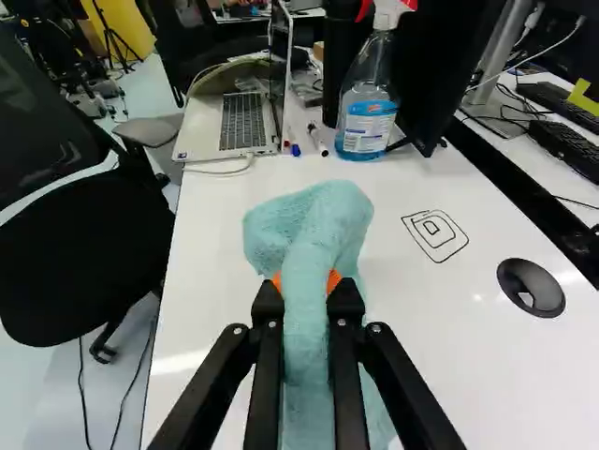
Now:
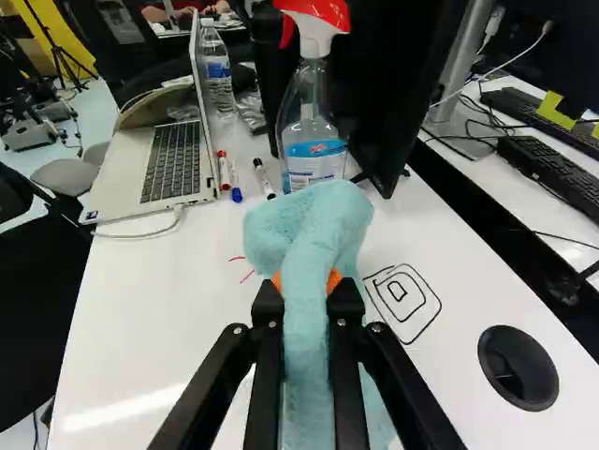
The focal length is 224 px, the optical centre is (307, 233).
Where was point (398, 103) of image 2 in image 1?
[447, 71]
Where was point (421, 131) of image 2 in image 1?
[458, 111]
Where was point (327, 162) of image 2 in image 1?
[379, 122]
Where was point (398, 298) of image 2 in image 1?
[432, 232]
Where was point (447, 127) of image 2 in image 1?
[483, 109]
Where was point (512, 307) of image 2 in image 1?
[529, 248]
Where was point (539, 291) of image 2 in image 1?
[555, 242]
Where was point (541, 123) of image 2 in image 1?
[571, 111]
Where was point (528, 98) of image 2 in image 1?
[561, 92]
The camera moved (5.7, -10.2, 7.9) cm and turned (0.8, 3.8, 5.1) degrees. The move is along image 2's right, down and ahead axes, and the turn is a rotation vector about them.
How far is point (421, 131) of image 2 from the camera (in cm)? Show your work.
Match in image 1: (458, 111)
Lens distortion: small
Corrected for the turn = (458, 111) rotated by (-0.8, -3.8, -5.1) degrees = (426, 108)
Disparity in y = 108 − 131 = -23 px
Pixels from centre = 108 − 233 = -125 px
Depth = (focal length × move down − pixels from centre × move ahead) / disparity = (224 × (-10.2) − (-125) × 7.9) / (-23) = (-2284.8 − (-987.5)) / (-23) = -1297.3 / (-23) = 56.4 cm
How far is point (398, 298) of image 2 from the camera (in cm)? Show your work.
Match in image 1: (432, 232)
Lens distortion: small
Corrected for the turn = (432, 232) rotated by (-0.8, -3.8, -5.1) degrees = (413, 225)
Disparity in y = 225 − 298 = -73 px
Pixels from centre = 225 − 233 = -8 px
Depth = (focal length × move down − pixels from centre × move ahead) / disparity = (224 × (-10.2) − (-8) × 7.9) / (-73) = (-2284.8 − (-63.2)) / (-73) = -2221.6 / (-73) = 30.4 cm
